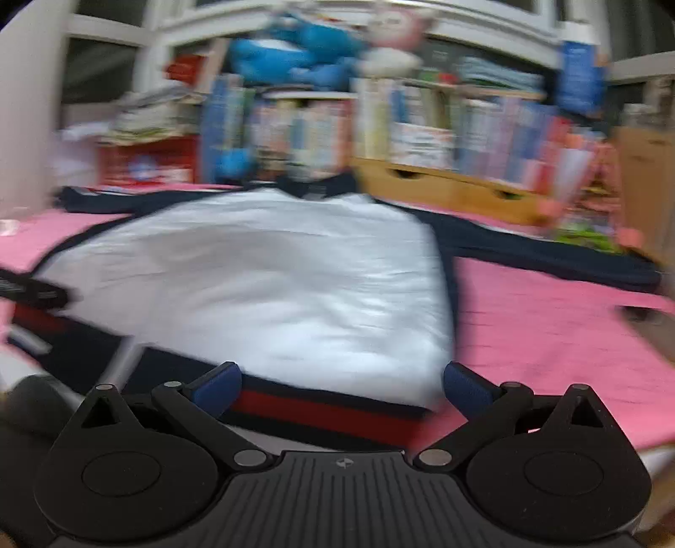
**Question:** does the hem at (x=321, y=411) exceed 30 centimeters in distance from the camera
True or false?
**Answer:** False.

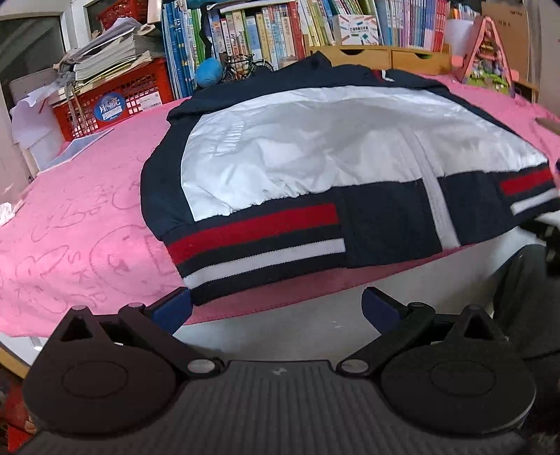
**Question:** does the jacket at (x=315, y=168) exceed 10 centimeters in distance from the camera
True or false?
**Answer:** True.

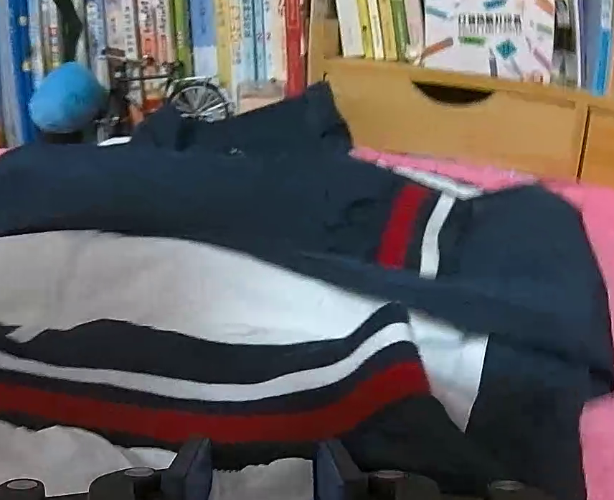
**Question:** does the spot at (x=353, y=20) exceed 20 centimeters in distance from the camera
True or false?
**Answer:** True.

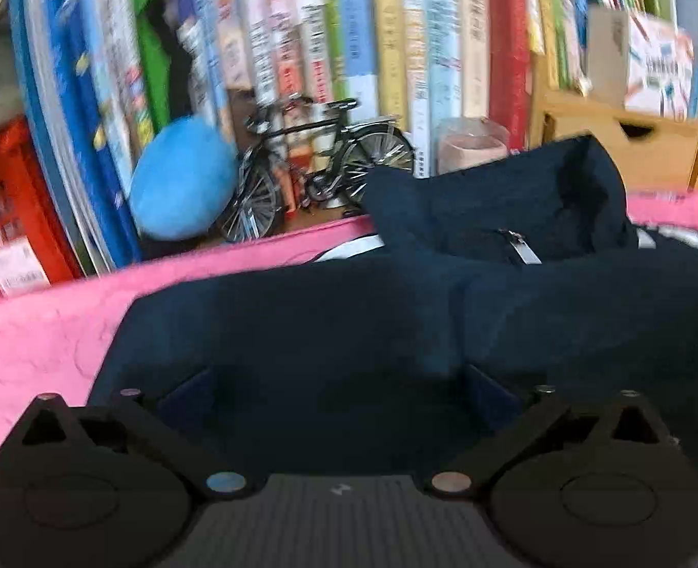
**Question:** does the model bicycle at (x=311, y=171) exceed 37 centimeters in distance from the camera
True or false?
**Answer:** False.

